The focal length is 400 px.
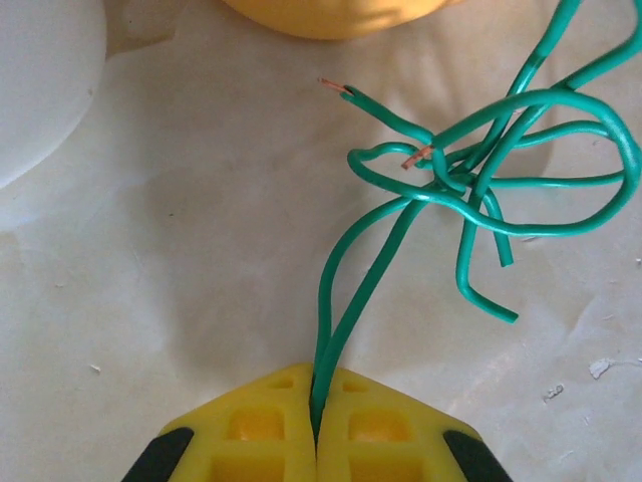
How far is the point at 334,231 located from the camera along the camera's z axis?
10.4 centimetres

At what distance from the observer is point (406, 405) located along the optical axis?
0.072 metres

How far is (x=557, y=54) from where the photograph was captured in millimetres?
128

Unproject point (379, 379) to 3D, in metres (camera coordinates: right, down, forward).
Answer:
(0.016, 0.034, 0.099)

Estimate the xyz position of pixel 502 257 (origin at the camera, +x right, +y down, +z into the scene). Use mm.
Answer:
(52, 4, 108)

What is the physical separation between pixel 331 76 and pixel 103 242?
0.075 meters

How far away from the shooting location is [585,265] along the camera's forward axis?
0.115 m

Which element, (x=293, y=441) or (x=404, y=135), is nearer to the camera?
(x=293, y=441)

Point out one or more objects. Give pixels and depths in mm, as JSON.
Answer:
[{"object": "knot", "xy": [447, 176], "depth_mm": 94}]

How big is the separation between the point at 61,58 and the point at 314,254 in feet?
0.245

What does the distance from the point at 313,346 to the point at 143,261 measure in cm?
4.6

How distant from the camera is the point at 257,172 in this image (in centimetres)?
10.3

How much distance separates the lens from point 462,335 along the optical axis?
105 mm

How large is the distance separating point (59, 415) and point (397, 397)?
0.073 m

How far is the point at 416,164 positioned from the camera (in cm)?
10.9

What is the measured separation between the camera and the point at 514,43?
0.126 metres

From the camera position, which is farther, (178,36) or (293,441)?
(178,36)

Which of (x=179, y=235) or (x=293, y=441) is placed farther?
(x=179, y=235)
